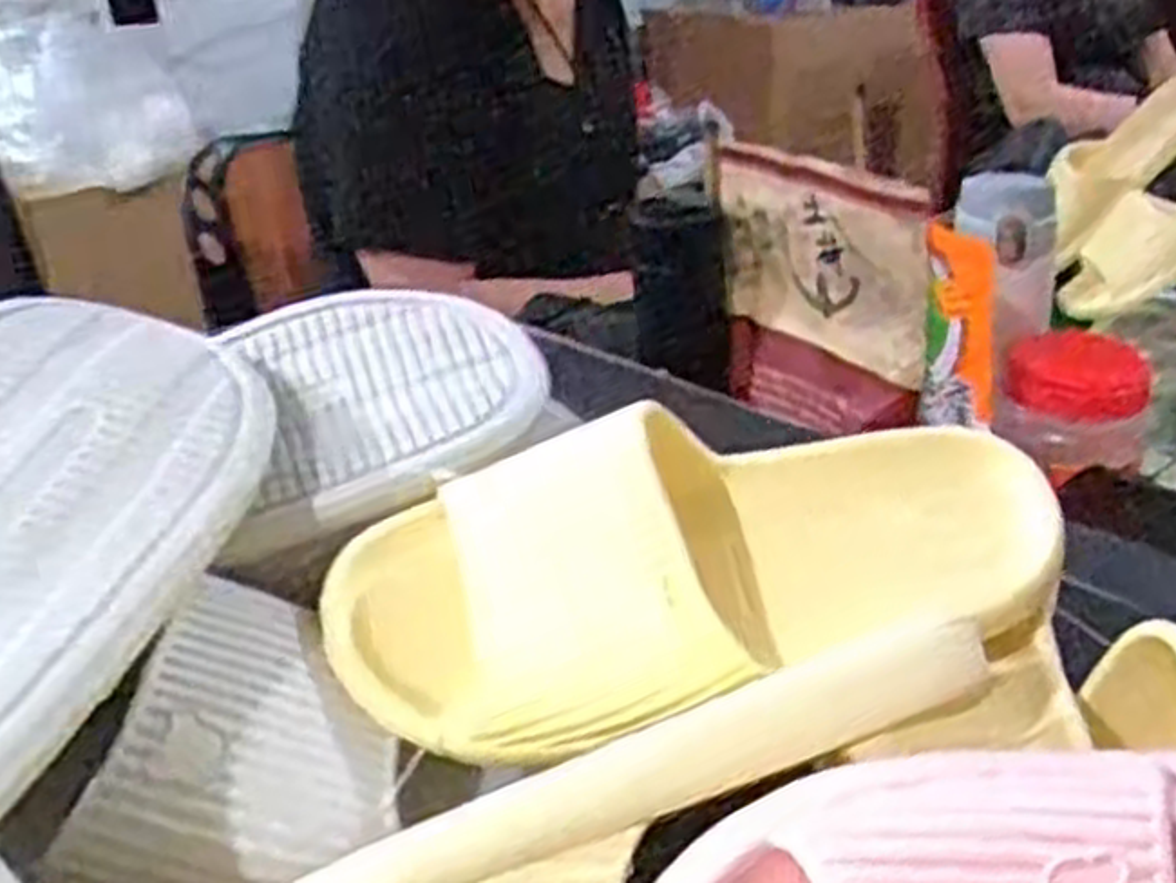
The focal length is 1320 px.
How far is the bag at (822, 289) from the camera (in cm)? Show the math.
Edges: (822, 159), (824, 433)
Actual size across the line of sight ≈ 17.2 cm
Size in the image = sqrt((824 - 822)^2 + (433 - 159)^2) = 274 px
Depth = focal length * actual size / size in the image = 1320 * 17.2 / 274 = 82.9 cm
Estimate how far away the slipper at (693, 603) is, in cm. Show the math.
Edges: (323, 648), (1046, 481)
Actual size across the line of sight ≈ 25.9 cm
Size in the image = sqrt((1046 - 323)^2 + (648 - 481)^2) = 742 px
Depth = focal length * actual size / size in the image = 1320 * 25.9 / 742 = 46.1 cm
